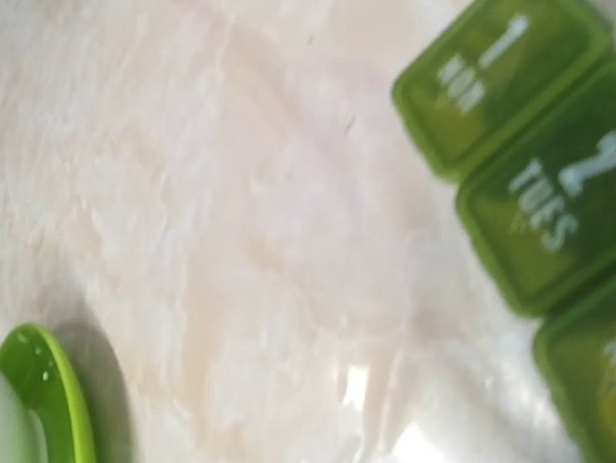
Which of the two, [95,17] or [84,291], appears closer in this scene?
[84,291]

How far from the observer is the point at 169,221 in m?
0.231

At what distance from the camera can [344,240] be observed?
0.540ft

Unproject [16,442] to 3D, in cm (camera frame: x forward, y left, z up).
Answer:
(23.7, 12.0, -8.8)

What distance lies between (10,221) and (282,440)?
28.8cm

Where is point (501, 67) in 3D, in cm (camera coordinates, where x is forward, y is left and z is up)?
(10.9, -3.5, 2.9)

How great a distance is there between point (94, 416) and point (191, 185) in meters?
0.108

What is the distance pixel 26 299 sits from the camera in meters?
0.331

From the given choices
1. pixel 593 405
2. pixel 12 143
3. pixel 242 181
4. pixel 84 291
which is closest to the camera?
pixel 593 405

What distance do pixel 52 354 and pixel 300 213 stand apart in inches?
5.94

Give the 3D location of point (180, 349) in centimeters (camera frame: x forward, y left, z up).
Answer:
(21.1, 4.4, -4.0)

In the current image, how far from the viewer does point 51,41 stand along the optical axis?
0.390 meters

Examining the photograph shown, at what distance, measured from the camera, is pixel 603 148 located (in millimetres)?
94

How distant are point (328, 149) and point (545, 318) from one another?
0.301ft

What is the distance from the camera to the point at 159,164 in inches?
9.64

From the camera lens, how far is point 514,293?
0.101 metres

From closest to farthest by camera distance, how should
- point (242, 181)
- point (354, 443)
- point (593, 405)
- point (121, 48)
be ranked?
1. point (593, 405)
2. point (354, 443)
3. point (242, 181)
4. point (121, 48)

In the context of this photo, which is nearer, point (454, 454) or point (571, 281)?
point (571, 281)

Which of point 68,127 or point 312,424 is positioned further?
point 68,127

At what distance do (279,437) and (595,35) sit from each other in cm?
12.7

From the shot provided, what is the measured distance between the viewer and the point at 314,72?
186 mm

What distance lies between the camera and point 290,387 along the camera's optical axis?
0.169 m
